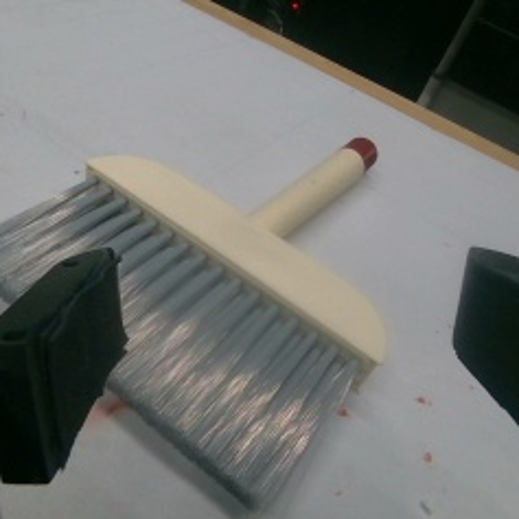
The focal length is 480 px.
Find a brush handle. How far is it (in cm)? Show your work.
Position in the image: (325, 182)
Endpoints: (307, 174), (328, 202)
Span in pixels = sqrt((328 - 307)**2 + (202 - 174)**2) = 35 px
Real span ~ 2.0 cm
Depth = focal length * real span / span in pixels = 480 * 2.0 / 35 = 27.4 cm
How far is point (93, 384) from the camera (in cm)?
8.6
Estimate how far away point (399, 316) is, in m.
0.239
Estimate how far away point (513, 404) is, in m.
0.083
